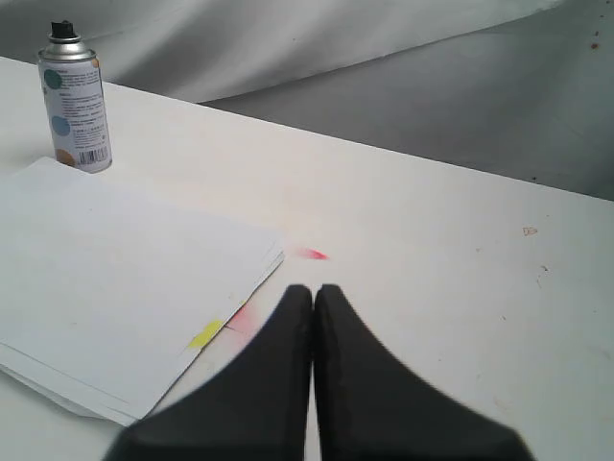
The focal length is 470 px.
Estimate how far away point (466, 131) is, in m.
0.947
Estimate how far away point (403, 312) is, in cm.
41.0
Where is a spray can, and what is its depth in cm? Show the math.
Pixel: (76, 100)
Endpoints: (61, 22), (86, 171)
Size in pixels = √((86 − 61)² + (171 − 22)²) = 151 px
Physical size ≈ 17.1 cm
Distance = focal length × physical size ÷ size in pixels = 470 × 17.1 ÷ 151 = 53.2 cm
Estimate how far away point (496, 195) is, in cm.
61.9
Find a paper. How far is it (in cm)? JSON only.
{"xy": [116, 289], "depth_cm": 39.9}
